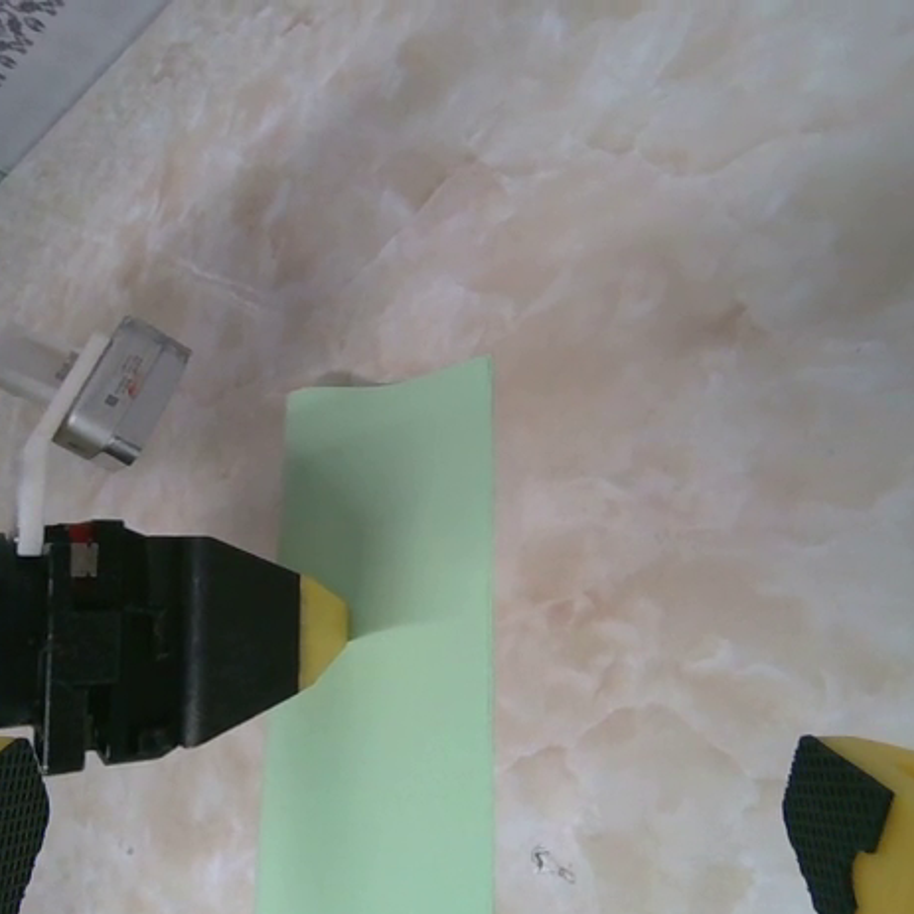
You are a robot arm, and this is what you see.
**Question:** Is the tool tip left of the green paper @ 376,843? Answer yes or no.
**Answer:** No

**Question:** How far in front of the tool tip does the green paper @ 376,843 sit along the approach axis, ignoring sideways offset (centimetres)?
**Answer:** 10.9

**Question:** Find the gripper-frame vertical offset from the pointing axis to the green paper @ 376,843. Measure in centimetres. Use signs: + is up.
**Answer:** -14.5

